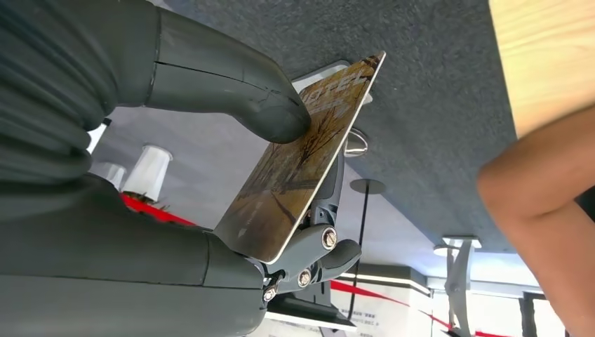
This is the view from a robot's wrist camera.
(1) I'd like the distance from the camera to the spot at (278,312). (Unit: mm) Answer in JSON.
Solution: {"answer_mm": 890}
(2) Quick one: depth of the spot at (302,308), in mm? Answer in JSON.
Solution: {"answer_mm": 967}
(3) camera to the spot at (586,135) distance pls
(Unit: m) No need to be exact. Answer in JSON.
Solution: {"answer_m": 0.33}
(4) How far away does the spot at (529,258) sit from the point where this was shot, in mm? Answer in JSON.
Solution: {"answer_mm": 439}
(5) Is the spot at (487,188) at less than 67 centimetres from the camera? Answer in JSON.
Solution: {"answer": true}
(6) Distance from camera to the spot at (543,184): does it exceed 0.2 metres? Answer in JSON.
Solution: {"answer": true}
